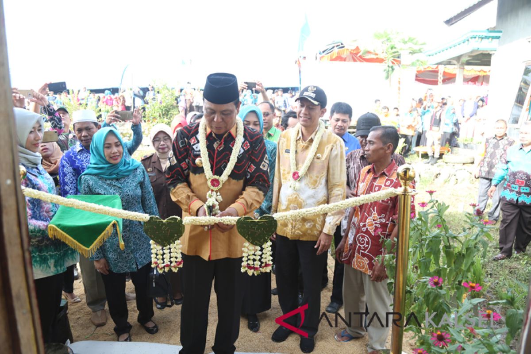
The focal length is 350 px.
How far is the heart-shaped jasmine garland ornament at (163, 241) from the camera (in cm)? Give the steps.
Endpoints: (160, 218), (160, 272)
Physical size ≈ 35.3 cm
Apparent size = 272 - 218 = 54 px
Depth = focal length · physical size / apparent size = 350 · 35.3 / 54 = 228.8 cm
